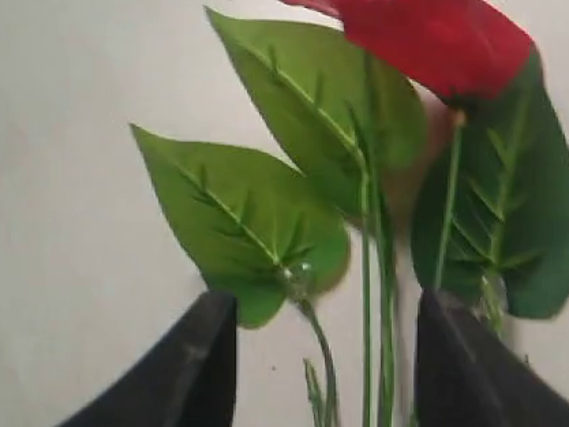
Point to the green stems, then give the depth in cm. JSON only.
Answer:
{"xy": [386, 394], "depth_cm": 29.3}

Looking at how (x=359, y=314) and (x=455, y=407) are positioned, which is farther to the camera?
(x=359, y=314)

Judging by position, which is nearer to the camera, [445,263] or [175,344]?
[175,344]

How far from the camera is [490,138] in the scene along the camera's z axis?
0.279m

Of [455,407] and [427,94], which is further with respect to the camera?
[427,94]

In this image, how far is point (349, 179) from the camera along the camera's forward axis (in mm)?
303

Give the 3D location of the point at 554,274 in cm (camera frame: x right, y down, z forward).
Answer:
(11.6, 2.6, 28.6)

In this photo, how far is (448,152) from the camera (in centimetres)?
29.4

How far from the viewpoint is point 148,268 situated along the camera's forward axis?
0.354m

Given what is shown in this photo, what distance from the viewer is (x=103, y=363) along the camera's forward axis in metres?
0.347

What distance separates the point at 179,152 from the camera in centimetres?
29.1

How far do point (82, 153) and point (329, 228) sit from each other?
0.158 meters

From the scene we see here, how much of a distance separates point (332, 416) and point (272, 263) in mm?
72

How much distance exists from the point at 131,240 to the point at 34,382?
0.082 metres

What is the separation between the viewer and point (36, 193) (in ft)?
1.282

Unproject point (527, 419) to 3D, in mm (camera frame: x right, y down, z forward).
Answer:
(28, 24, 78)

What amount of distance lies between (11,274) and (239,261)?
0.140 meters

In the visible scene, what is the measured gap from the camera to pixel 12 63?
0.427 meters
